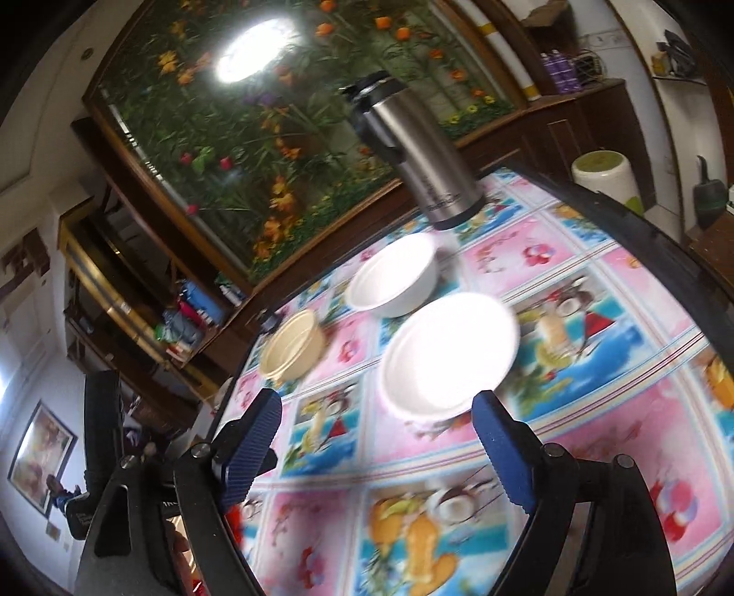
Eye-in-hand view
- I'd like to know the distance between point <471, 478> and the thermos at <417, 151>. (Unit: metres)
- 0.448 metres
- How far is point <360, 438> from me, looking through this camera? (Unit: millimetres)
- 277 millimetres
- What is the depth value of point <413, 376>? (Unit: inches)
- 10.6 inches
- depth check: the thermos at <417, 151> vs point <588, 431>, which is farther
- the thermos at <417, 151>
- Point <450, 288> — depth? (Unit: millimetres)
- 360 millimetres
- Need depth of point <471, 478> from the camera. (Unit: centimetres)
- 17.7 centimetres
